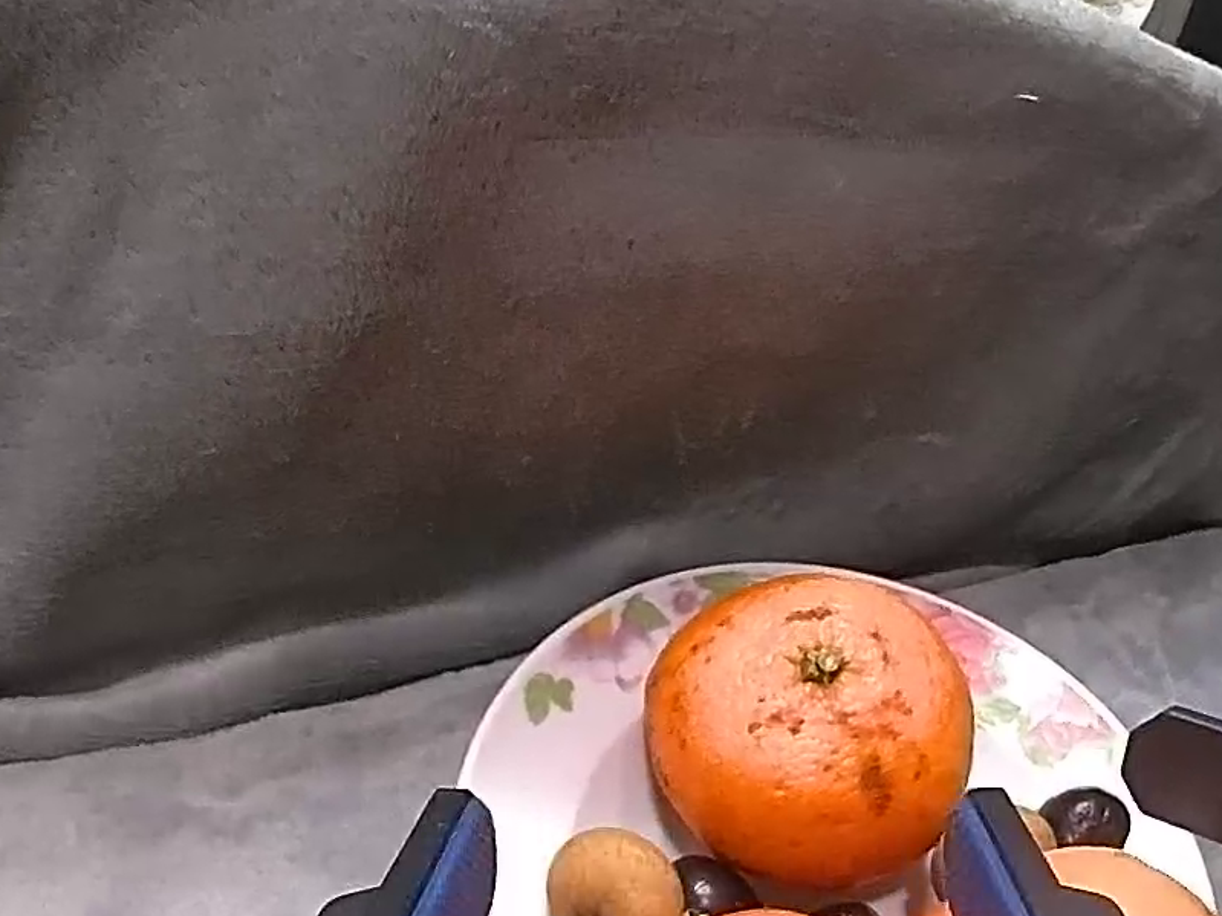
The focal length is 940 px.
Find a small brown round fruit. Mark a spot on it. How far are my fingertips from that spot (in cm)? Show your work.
Where the fingertips would meet: pixel (720, 810), depth ≈ 13.1 cm
Small brown round fruit: pixel (615, 889), depth ≈ 16.6 cm
Ahead = object depth - fingertip depth = 16.6 - 13.1 = 3.5 cm
Right of the fingertips ≈ -1.9 cm
Down from the fingertips ≈ 2.5 cm
Total distance = √(ahead² + right² + down²) = √(3.5² + (-1.9)² + 2.5²) = 4.7 cm
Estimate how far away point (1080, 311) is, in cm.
26.6
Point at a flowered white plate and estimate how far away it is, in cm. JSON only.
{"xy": [555, 759], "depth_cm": 20.1}
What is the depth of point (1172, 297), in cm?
28.1
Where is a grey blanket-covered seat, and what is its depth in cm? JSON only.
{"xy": [139, 262], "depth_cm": 13.9}
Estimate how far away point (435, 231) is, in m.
0.158
